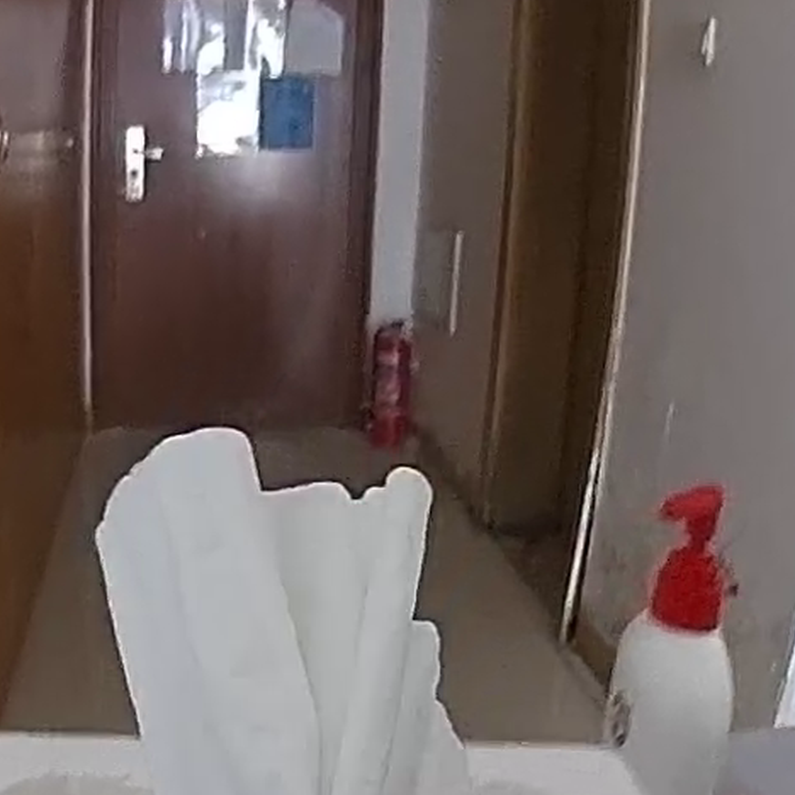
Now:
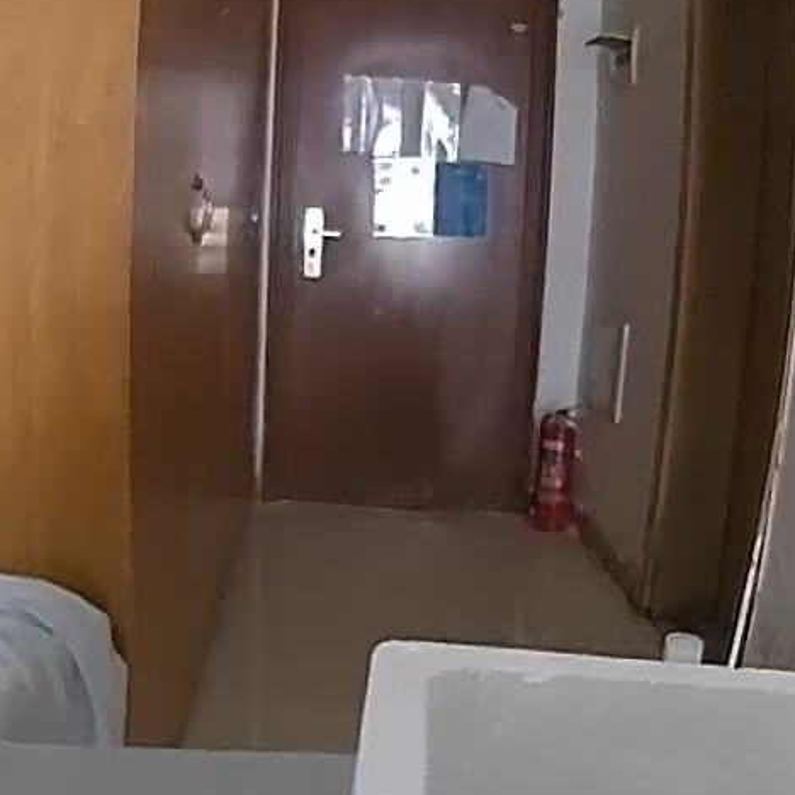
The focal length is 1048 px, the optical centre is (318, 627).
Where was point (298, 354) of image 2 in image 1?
[122, 277]
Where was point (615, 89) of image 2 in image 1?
out of view
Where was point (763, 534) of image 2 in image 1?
[600, 450]
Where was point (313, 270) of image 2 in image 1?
[135, 192]
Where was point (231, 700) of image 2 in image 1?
[62, 649]
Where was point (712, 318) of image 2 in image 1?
[545, 225]
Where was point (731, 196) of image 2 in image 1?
[563, 99]
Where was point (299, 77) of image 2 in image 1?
out of view
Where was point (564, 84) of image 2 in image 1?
out of view
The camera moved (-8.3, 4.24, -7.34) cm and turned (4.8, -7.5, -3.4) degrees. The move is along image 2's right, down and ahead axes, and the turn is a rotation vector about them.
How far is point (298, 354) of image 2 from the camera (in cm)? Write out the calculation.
In image 1: (122, 277)
Lens distortion: too large to triangulate
Estimated depth ~ 382.2 cm
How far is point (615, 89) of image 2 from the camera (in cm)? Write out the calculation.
In image 1: out of view, so can't triangulate
Estimated depth ~ 320.1 cm
